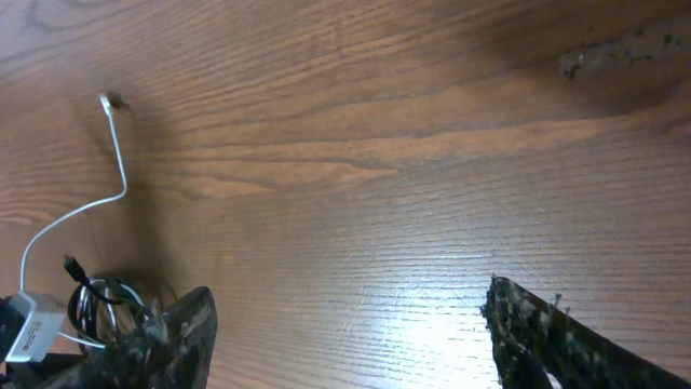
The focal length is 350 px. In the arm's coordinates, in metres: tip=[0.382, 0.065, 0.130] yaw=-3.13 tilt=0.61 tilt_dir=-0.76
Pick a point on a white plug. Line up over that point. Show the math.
White plug: at (41, 311)
Spot straight below the gripper: (442, 245)
Offset right in the image ≈ -0.269 m
Offset up in the image ≈ -0.056 m
Image right, in the arm's axes = (cos(yaw), sin(yaw)) = (cos(-3.13), sin(-3.13)) = (-1.000, -0.012)
Image up, in the arm's axes = (-sin(yaw), cos(yaw)) = (0.012, -1.000)
Move = offset right × image right + offset up × image up = -0.269 × (-1.000, -0.012) + (-0.056) × (0.012, -1.000) = (0.268, 0.059) m
Target = tip + move = (0.382, 0.065) + (0.268, 0.059) = (0.650, 0.124) m
Length of the move = √(0.268² + 0.059²) = 0.274 m
Already lined up (within 0.02 m)? 0.274 ≥ 0.02, so no
